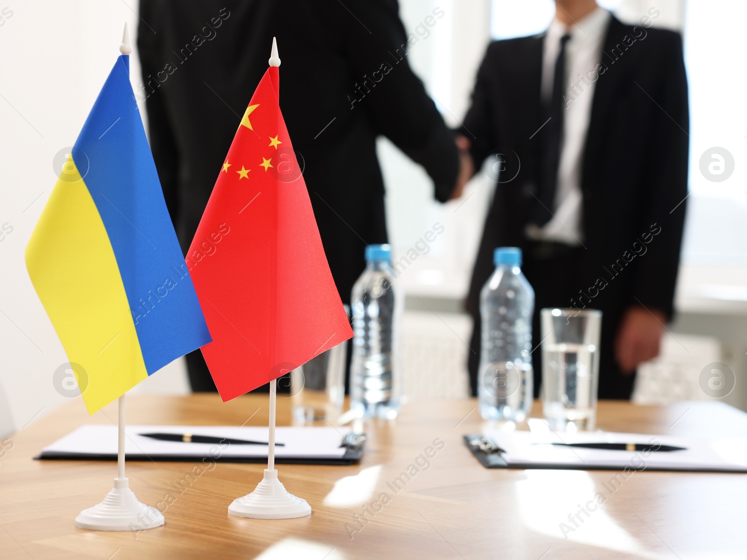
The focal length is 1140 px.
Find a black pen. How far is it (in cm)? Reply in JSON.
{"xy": [614, 446], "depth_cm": 105.3}
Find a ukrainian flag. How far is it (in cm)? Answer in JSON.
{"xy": [114, 254], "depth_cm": 81.5}
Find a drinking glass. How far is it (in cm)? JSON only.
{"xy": [570, 367], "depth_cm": 117.3}
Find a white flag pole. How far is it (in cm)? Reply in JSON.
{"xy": [122, 495], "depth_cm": 82.8}
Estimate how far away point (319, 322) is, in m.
0.87
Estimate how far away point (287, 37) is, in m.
1.42
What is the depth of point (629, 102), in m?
1.72
